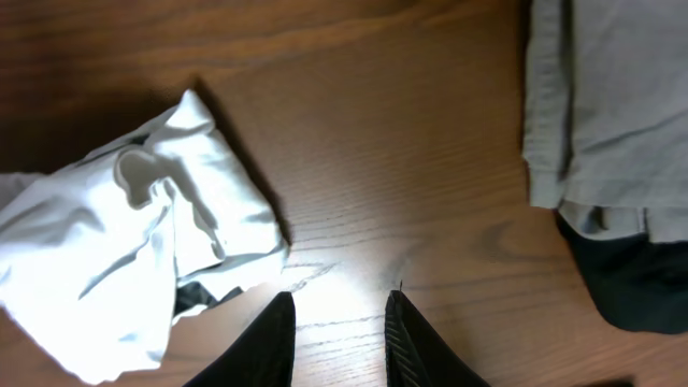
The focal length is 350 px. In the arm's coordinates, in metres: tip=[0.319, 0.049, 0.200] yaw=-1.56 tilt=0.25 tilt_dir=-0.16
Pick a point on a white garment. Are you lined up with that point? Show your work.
White garment: pixel (146, 220)
Where the gripper would land: (331, 187)
Error right in the picture ≈ -0.133 m
Error up in the picture ≈ -0.015 m
Picture right, in the arm's axes = (cos(yaw), sin(yaw)) = (cos(-1.56), sin(-1.56)) = (0.011, -1.000)
Picture up, in the arm's axes = (-sin(yaw), cos(yaw)) = (1.000, 0.011)
Move = error right * picture right + error up * picture up = -0.133 * (0.011, -1.000) + (-0.015) * (1.000, 0.011) = (-0.016, 0.133) m
Target = tip + move = (0.319, 0.049) + (-0.016, 0.133) = (0.303, 0.182) m
Length of the move = sqrt((-0.016)^2 + 0.133^2) = 0.134 m
Lined up (within 0.02 m)? 0.134 >= 0.02, so no
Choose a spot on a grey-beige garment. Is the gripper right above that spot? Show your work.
Grey-beige garment: pixel (605, 144)
Where the gripper would land: (331, 187)
Error right in the picture ≈ 0.198 m
Error up in the picture ≈ 0.041 m
Picture right, in the arm's axes = (cos(yaw), sin(yaw)) = (cos(-1.56), sin(-1.56)) = (0.011, -1.000)
Picture up, in the arm's axes = (-sin(yaw), cos(yaw)) = (1.000, 0.011)
Move = error right * picture right + error up * picture up = 0.198 * (0.011, -1.000) + 0.041 * (1.000, 0.011) = (0.043, -0.198) m
Target = tip + move = (0.319, 0.049) + (0.043, -0.198) = (0.362, -0.149) m
Length of the move = sqrt(0.043^2 + (-0.198)^2) = 0.203 m
Lined up (within 0.02 m)? 0.203 >= 0.02, so no
